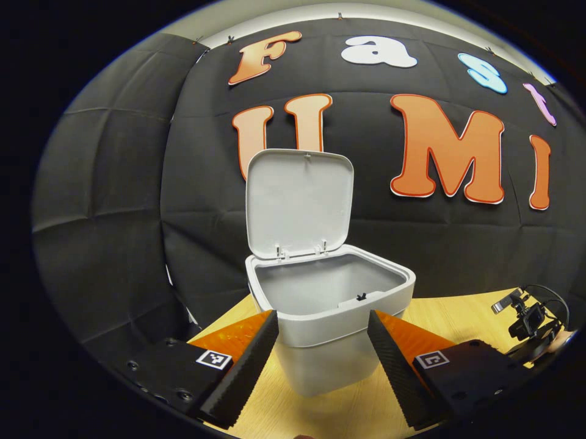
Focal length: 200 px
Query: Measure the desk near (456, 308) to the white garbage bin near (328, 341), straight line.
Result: 54.3 centimeters
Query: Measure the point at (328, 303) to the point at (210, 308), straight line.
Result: 58.2 centimeters
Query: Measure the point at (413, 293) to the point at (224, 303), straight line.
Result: 72.0 centimeters
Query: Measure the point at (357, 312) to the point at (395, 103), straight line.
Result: 52.9 centimeters
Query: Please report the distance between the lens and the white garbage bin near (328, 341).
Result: 16.8 centimeters
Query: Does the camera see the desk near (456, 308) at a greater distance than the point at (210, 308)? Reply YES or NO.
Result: NO
